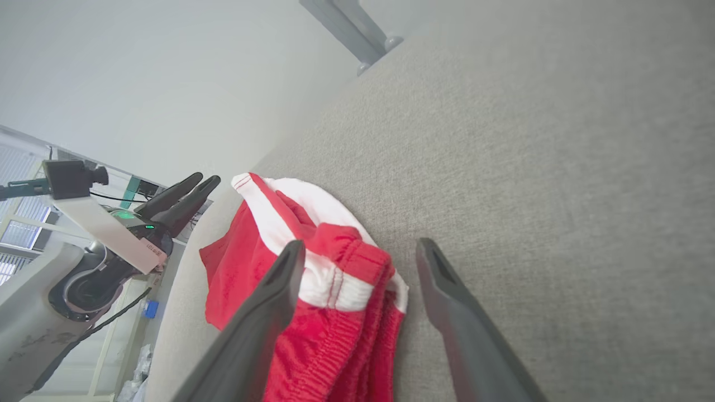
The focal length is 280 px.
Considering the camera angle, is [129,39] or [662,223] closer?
[662,223]

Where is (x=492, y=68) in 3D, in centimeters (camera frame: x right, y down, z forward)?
(8.3, -9.6, 16.8)

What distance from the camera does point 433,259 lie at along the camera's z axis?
0.308 feet

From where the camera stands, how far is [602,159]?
0.109m

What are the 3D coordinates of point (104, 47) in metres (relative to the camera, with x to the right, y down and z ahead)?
(-0.543, -0.379, 0.562)

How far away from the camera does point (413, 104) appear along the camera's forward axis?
0.209 m

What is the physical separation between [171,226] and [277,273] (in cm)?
27.4

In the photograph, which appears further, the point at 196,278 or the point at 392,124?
the point at 196,278

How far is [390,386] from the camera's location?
0.131m

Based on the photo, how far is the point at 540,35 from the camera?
0.499ft

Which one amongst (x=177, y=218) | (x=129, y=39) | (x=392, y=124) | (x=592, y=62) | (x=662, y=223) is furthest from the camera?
(x=129, y=39)

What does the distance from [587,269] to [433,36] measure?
0.711 feet

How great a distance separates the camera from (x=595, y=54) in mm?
126

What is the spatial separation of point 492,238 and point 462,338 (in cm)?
7.4

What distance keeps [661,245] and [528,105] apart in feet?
0.285

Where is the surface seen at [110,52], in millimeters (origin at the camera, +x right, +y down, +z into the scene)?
(-539, -374, 573)

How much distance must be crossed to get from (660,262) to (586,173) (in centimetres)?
4.1

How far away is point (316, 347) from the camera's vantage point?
0.134m

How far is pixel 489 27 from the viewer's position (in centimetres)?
18.7

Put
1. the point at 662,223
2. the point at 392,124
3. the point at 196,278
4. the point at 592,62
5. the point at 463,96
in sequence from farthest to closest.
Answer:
the point at 196,278, the point at 392,124, the point at 463,96, the point at 592,62, the point at 662,223

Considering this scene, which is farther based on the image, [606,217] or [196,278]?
[196,278]

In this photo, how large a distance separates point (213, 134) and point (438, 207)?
83.0 cm

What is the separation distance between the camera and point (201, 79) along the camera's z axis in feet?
2.050
